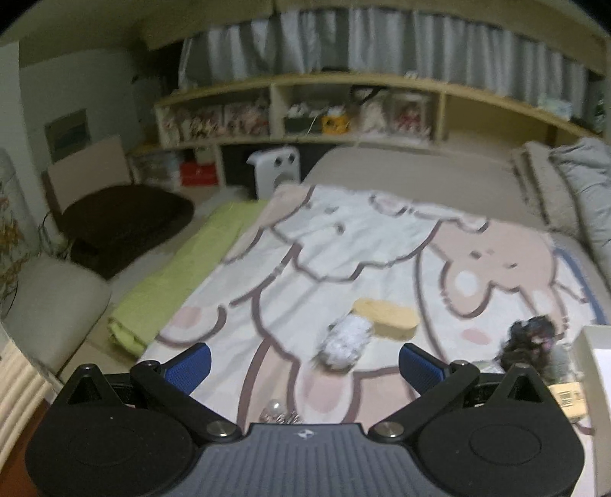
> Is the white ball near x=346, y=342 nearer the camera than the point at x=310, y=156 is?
Yes.
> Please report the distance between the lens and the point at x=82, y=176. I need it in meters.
Around 1.116 meters.
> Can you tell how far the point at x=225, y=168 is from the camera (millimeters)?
Around 1352 millimeters.
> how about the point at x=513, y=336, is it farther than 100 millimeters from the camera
Yes.
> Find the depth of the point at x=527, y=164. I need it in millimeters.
Around 768 millimeters.
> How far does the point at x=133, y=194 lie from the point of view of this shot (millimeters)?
Around 951 millimeters.
